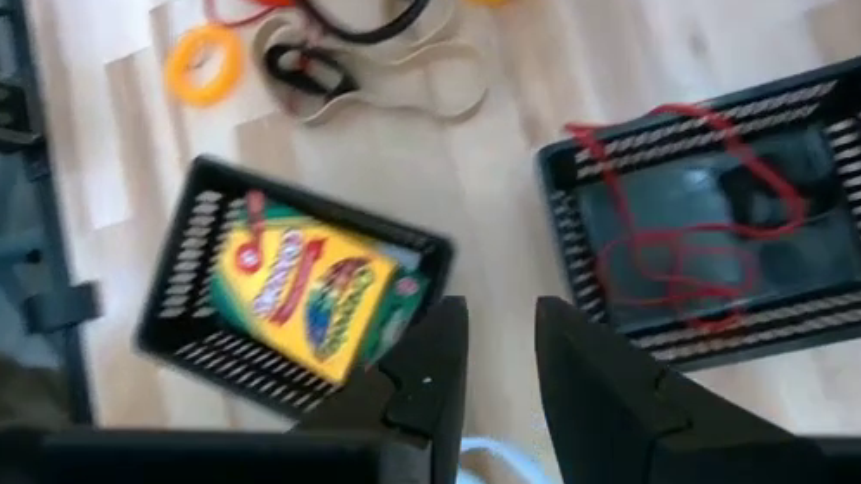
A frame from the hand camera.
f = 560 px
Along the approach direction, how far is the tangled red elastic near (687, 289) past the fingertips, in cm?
16.4cm or so.
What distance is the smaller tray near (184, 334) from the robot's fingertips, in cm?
Roughly 26.9cm.
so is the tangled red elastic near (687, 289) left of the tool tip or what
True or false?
False
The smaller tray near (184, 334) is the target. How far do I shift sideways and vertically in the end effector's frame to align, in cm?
Move the gripper 16.2cm to the left and 11.6cm down.
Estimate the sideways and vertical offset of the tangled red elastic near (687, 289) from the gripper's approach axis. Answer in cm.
You'd move 11.3cm to the right and 7.9cm down.
